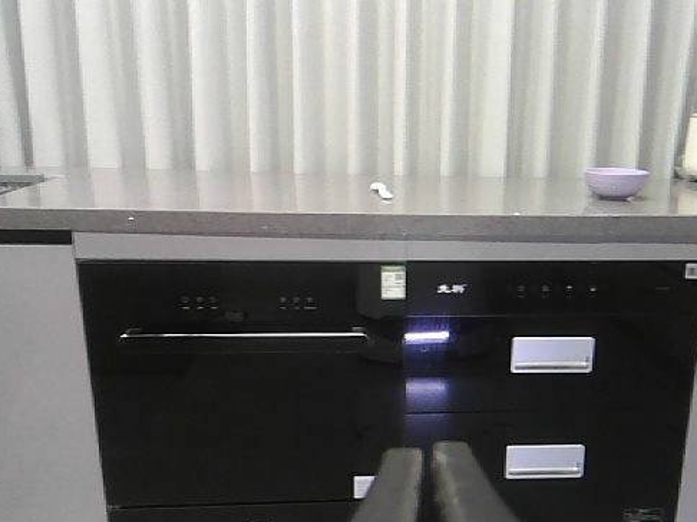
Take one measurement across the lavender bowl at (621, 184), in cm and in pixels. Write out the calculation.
Real size: about 11.5 cm
Edges: (587, 184), (644, 184)
Size in pixels = 644 - 587 = 57 px
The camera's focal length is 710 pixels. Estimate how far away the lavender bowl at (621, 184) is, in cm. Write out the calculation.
Depth = focal length * real size / size in pixels = 710 * 11.5 / 57 = 143.2 cm
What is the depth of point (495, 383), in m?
1.417
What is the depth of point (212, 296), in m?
1.309
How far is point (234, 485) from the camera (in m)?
1.431
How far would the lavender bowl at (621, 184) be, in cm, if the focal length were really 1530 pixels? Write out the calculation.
Depth = focal length * real size / size in pixels = 1530 * 11.5 / 57 = 308.7 cm
